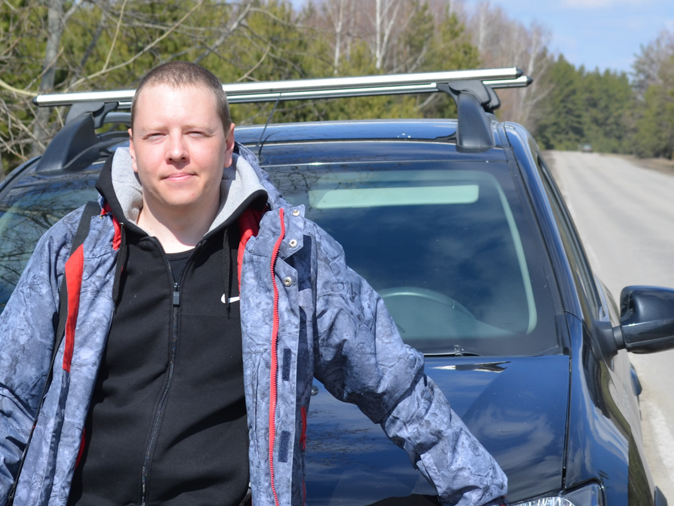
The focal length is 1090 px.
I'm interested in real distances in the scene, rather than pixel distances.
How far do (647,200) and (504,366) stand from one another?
38.3 m

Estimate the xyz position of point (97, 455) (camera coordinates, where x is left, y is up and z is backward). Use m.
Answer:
(0.43, -0.36, -1.96)

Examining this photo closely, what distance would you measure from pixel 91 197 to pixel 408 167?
99cm

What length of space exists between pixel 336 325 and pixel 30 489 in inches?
24.1

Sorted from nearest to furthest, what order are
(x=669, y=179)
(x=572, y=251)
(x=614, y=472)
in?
(x=614, y=472) → (x=572, y=251) → (x=669, y=179)

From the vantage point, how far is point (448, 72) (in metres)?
3.56

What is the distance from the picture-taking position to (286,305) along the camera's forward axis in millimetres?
1973

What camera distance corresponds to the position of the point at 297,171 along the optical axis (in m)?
3.40

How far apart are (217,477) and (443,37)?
4922cm

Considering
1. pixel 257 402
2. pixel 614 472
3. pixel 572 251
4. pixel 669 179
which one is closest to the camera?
pixel 257 402

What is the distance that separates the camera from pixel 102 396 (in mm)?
2003

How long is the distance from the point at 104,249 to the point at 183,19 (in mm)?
6321

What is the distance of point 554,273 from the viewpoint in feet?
10.1

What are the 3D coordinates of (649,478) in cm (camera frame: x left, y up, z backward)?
(-79, -57, -270)

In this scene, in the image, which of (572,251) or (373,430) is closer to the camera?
(373,430)

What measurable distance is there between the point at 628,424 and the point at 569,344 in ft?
0.84

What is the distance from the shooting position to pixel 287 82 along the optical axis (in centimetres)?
366

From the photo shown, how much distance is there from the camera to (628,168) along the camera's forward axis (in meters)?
71.8

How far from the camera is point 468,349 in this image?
2.91 m

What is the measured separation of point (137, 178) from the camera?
2.12 m

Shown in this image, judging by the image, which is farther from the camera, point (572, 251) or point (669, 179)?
point (669, 179)

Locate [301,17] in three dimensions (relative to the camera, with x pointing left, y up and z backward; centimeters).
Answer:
(33, 217, -1003)

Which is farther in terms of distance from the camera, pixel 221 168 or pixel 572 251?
pixel 572 251
